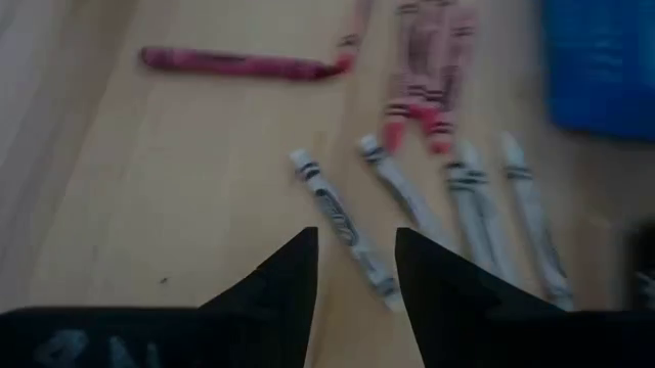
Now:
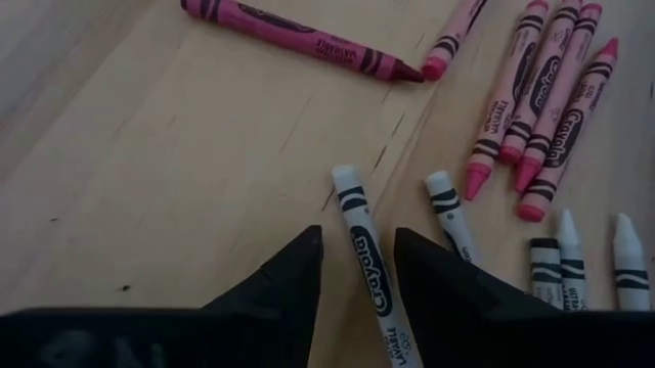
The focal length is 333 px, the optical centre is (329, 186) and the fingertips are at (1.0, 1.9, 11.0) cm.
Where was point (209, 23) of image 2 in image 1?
[165, 70]
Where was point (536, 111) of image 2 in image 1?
[428, 74]
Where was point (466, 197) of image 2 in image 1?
[390, 148]
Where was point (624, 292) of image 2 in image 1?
[513, 181]
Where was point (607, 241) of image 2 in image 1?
[497, 152]
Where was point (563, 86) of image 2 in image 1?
[442, 50]
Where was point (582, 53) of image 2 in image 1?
[450, 23]
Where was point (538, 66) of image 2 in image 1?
[421, 41]
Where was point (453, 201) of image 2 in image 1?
[382, 154]
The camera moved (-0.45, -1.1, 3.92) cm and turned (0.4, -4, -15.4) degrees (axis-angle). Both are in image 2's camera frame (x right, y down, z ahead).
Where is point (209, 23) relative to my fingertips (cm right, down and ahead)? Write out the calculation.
Match in image 1: (165, 70)
Lens distortion: small
Corrected for the turn = (165, 70) rotated by (-0.4, 4, 15.4) degrees = (228, 41)
Shift in x = 228 - 209 = 19 px
Pixels from centre = 228 - 329 = -101 px
Depth = (focal length * move right - pixels from centre * move ahead) / shift = (333 * (-0.45) - (-101) * 3.92) / 19 = (-149.85 - (-395.92)) / 19 = 246.07 / 19 = 13.0 cm
Right of the camera = (x - centre x) * depth / focal length = (209 - 329) * 13.0 / 333 = -4.7 cm
Down from the camera = (y - centre y) * depth / focal length = (23 - 186) * 13.0 / 333 = -6.4 cm
From the fingertips = (right, down, depth) - fingertips = (-4.7, -6.4, 13.0) - (1.0, 1.9, 11.0) = (-5.7, -8.3, 2.0) cm
Between the fingers? no
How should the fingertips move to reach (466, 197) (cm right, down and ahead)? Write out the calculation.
Match in image 1: (390, 148)
Lens distortion: small
Corrected for the turn = (390, 148) rotated by (-0.4, 4, 15.4) degrees = (422, 171)
Shift in x = 422 - 466 = -44 px
Pixels from centre = 422 - 329 = 93 px
Depth = (focal length * move right - pixels from centre * move ahead) / shift = (333 * (-0.45) - 93 * 3.92) / (-44) = (-149.85 - 364.56) / (-44) = -514.41 / (-44) = 11.7 cm
Right of the camera = (x - centre x) * depth / focal length = (466 - 329) * 11.7 / 333 = 4.8 cm
Down from the camera = (y - centre y) * depth / focal length = (197 - 186) * 11.7 / 333 = 0.4 cm
From the fingertips = (right, down, depth) - fingertips = (4.8, 0.4, 11.7) - (1.0, 1.9, 11.0) = (3.8, -1.5, 0.7) cm
Between the fingers? maybe
